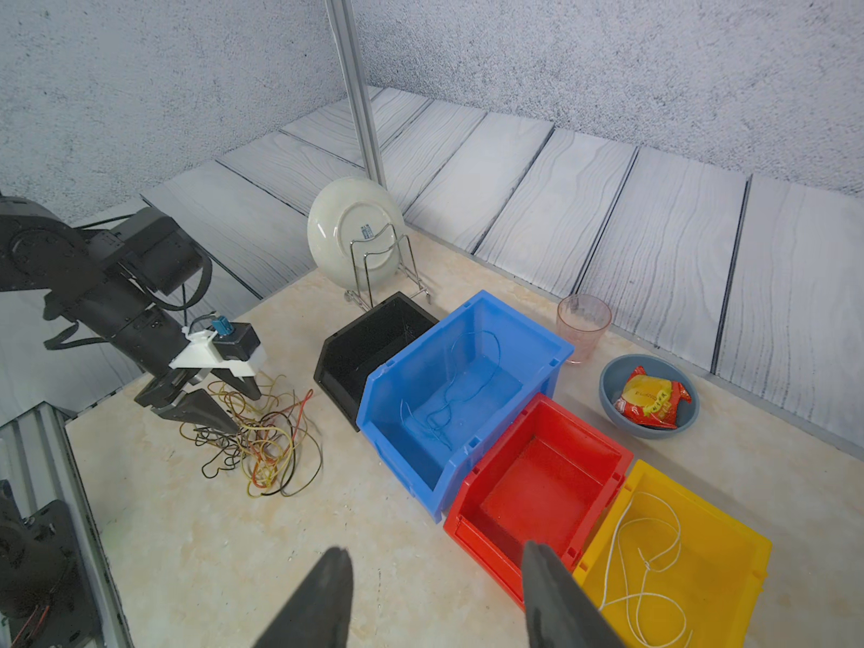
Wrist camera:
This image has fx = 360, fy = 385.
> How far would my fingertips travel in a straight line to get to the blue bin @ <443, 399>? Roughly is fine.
about 431 millimetres
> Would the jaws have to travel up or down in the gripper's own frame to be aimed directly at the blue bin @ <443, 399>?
down
